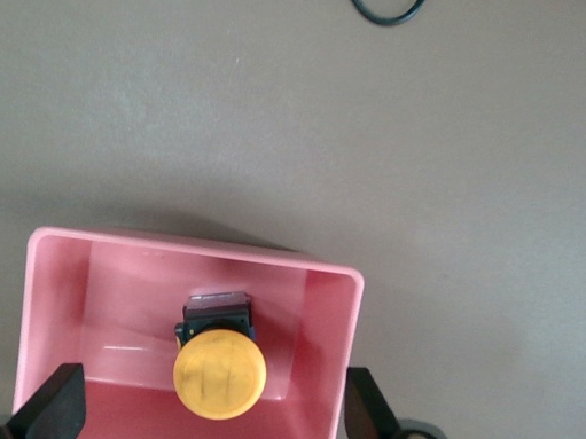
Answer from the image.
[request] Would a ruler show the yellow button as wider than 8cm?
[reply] no
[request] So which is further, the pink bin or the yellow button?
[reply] the pink bin
